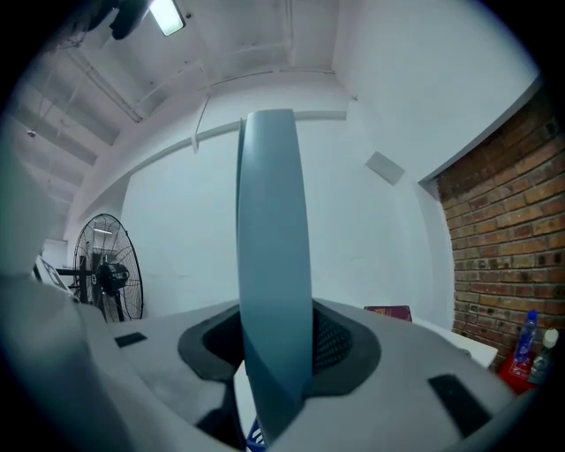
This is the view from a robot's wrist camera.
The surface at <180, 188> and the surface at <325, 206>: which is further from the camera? surface at <180, 188>
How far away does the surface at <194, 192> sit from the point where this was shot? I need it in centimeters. 78.4
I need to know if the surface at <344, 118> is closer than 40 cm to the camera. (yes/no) no
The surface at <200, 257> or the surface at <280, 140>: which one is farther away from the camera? surface at <200, 257>
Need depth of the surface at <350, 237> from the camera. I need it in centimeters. 65.1
